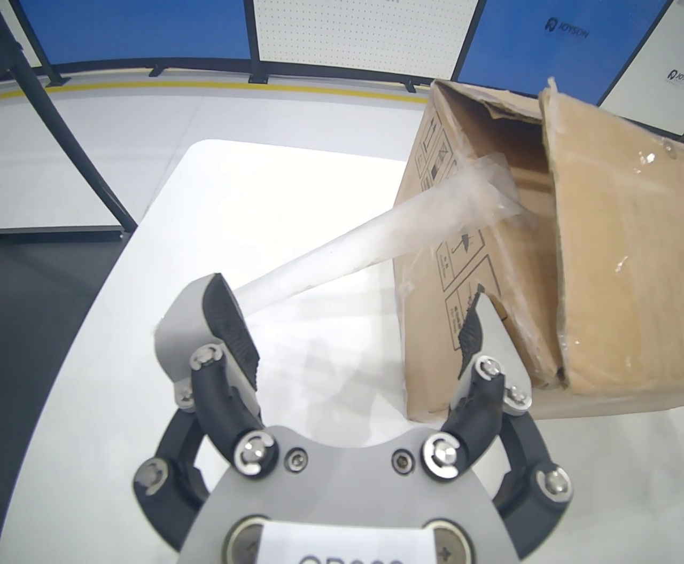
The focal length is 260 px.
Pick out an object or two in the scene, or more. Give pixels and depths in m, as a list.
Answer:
- blue wall panel [533, 48]: 1.680 m
- clingy tape strip [375, 234]: 0.150 m

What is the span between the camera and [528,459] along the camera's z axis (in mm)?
67

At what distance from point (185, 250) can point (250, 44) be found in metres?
2.202

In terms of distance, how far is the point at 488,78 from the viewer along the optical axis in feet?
6.128

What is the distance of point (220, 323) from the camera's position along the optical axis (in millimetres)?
94

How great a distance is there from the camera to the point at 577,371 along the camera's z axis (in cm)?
7.9

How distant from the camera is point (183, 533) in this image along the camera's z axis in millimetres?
53

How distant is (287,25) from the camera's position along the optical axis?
5.267 ft

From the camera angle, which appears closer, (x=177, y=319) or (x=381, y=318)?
(x=177, y=319)

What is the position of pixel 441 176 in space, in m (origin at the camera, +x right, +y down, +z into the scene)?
(0.067, -0.075, 0.180)

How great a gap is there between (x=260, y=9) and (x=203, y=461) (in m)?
2.377

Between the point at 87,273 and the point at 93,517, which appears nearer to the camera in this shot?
the point at 93,517

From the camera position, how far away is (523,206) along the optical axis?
11.8 cm

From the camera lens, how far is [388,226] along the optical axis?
147mm

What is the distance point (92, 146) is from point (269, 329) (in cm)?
187.7

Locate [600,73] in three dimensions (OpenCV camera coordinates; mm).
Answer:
(2047, -1689, 1774)

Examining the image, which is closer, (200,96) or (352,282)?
(352,282)

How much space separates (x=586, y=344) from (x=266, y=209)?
1.098 ft
